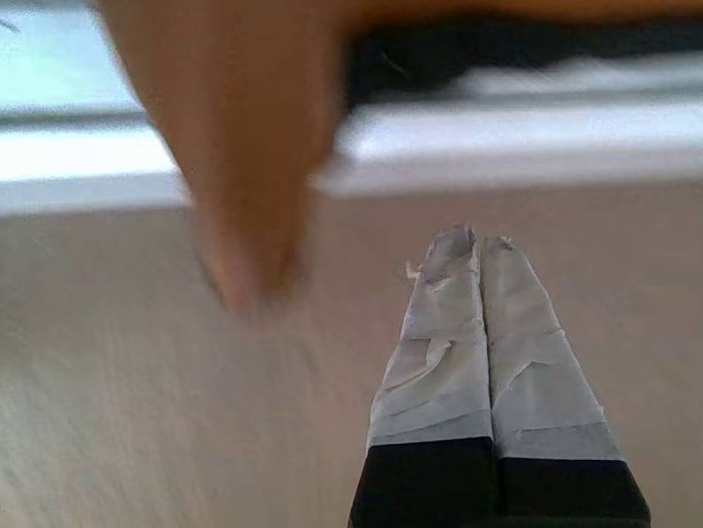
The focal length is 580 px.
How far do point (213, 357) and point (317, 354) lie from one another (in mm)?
54

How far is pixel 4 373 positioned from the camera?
0.311 metres

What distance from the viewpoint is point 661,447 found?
1.017 feet

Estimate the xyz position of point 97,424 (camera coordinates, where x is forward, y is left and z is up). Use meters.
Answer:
(0.316, 0.132, -0.084)

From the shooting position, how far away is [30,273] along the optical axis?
0.299m

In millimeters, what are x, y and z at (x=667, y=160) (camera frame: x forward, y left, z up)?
(278, -163, 54)

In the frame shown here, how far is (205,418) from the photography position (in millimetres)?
314

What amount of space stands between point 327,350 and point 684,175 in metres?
0.208

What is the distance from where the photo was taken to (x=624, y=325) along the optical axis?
29.7 centimetres

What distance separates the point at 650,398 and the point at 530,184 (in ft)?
0.464

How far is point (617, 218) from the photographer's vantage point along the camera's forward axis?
28.5cm

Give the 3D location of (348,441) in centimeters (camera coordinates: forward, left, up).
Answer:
(31.5, 0.1, -9.7)

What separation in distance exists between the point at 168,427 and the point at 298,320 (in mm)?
92

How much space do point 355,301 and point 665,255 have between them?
16.7 centimetres

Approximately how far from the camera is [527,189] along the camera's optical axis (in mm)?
285

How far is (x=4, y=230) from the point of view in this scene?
0.967 feet

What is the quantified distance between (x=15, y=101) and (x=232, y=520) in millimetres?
233

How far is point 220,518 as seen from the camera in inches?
12.86
